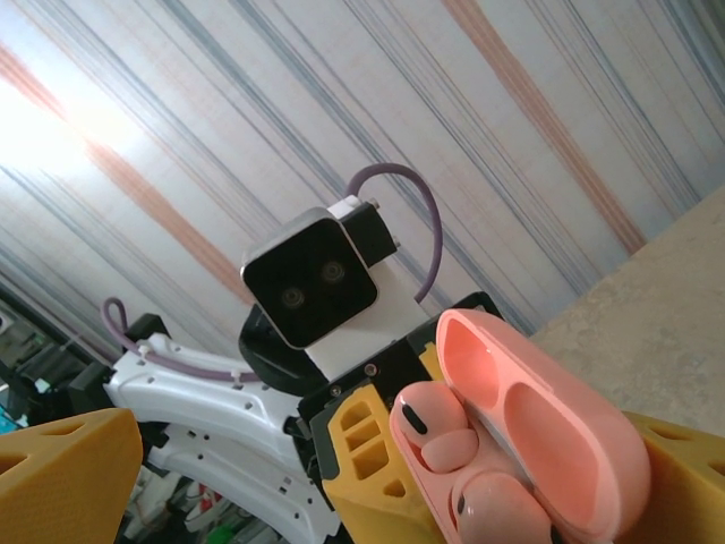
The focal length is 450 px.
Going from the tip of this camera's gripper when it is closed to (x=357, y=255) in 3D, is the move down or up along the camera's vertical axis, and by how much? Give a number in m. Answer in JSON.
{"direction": "up", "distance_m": 0.039}

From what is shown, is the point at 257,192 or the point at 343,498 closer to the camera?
the point at 343,498

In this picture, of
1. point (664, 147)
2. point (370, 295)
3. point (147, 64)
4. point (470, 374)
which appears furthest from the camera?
point (664, 147)

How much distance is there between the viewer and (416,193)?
0.697 metres

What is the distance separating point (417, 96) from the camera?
657 millimetres

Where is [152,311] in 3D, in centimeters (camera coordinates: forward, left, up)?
(73.6, 34.4, -6.9)

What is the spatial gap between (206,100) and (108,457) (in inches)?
25.74

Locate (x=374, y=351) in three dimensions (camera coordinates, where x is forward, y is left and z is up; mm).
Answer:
(186, -6, -34)

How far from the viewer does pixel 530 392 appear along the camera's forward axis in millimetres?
84

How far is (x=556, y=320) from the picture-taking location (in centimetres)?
68.4

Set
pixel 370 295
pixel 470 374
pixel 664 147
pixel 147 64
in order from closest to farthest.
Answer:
pixel 470 374 → pixel 370 295 → pixel 147 64 → pixel 664 147

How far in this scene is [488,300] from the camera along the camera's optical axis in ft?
0.624

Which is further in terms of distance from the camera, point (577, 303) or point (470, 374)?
point (577, 303)

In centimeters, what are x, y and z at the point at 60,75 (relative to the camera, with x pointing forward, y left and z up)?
(63.1, 42.7, 27.7)

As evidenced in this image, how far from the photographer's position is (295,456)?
31.2 cm

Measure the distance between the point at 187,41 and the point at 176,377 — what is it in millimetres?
501

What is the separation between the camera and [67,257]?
2.314 feet

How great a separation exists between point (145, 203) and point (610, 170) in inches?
28.66

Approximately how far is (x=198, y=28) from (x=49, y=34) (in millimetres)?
207

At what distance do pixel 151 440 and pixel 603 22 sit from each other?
2.550 ft

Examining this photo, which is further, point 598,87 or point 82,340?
point 82,340

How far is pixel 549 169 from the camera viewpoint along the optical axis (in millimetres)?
696

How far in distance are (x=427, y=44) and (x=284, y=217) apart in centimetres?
32.8

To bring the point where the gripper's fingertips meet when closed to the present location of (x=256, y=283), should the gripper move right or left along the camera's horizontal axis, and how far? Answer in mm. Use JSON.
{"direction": "left", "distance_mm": 38}

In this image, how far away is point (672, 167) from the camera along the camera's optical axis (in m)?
0.701

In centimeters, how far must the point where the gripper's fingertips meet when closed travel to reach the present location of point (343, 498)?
3.4

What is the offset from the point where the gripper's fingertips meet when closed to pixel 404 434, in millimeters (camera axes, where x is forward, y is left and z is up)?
(14, -10, -6)
